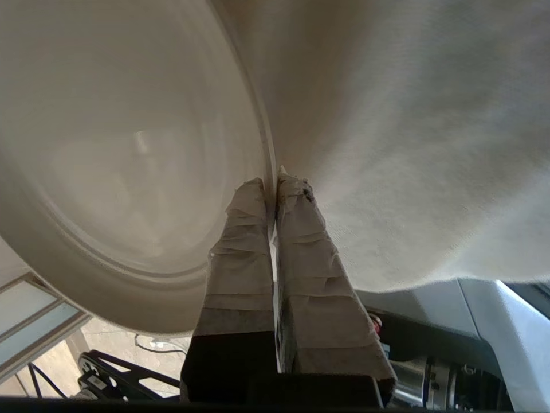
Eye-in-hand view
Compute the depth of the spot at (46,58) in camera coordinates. 0.183 m
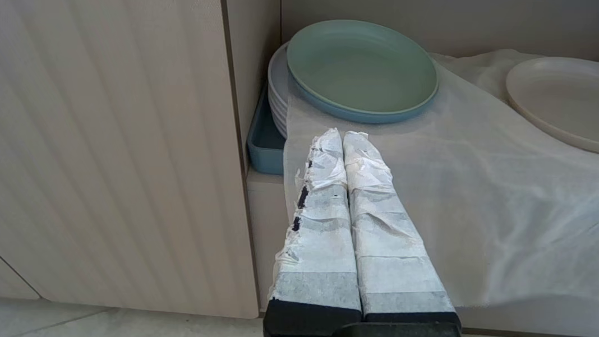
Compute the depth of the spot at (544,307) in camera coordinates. 0.608 m
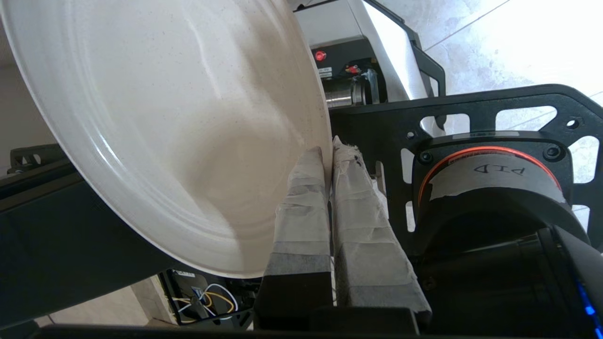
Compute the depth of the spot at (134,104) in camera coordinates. 0.207 m
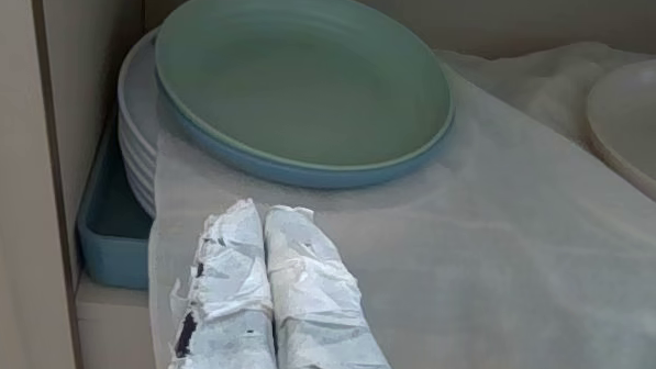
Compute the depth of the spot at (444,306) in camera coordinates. 0.398 m
